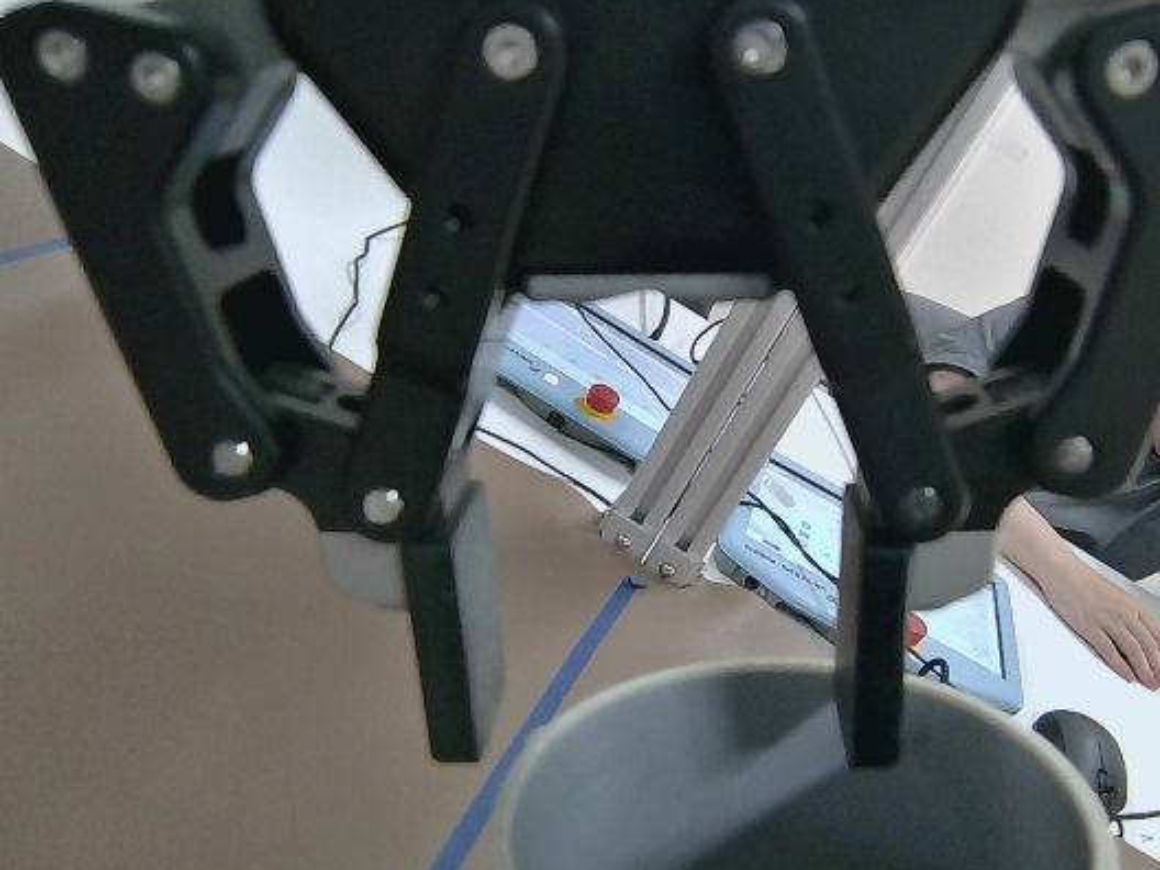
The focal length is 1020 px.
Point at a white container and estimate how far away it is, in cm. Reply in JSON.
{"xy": [695, 849], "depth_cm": 17.4}
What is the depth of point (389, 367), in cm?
11.7
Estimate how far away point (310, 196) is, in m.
1.047
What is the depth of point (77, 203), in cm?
11.0
